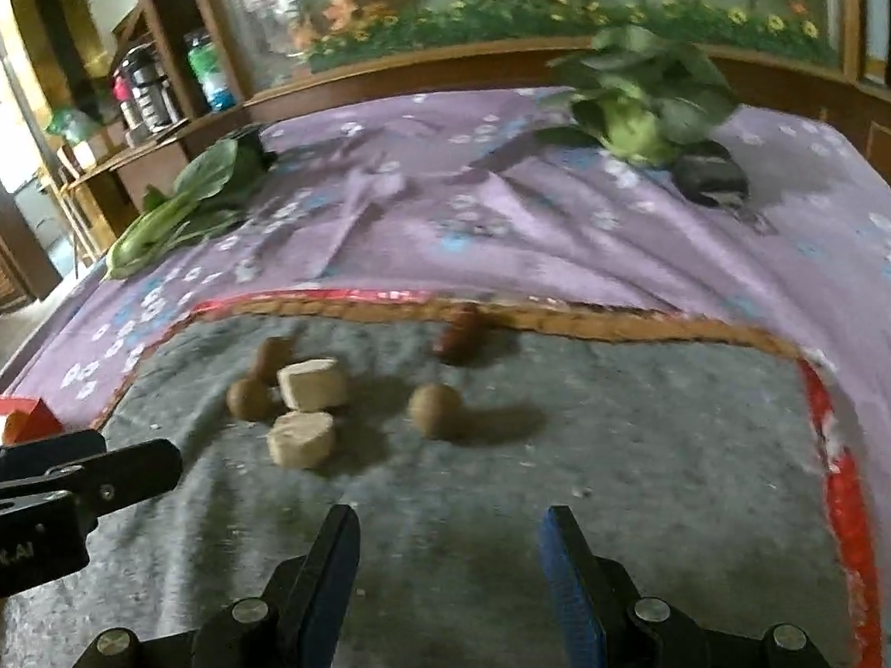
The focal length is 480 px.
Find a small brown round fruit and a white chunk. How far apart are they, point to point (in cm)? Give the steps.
Small brown round fruit: pixel (435, 409), depth ≈ 18.6 cm
White chunk: pixel (302, 437), depth ≈ 19.1 cm
Gap in the image plane ≈ 5.7 cm
Depth gap = 19.1 - 18.6 = 0.5 cm
Distance = √(gap in the image plane² + depth gap²) = √(5.7² + 0.5²) = 5.7 cm
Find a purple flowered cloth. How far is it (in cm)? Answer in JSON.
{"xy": [435, 192], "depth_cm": 35.7}
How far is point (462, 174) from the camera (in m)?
0.350
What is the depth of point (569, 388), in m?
0.201
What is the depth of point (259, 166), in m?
0.462
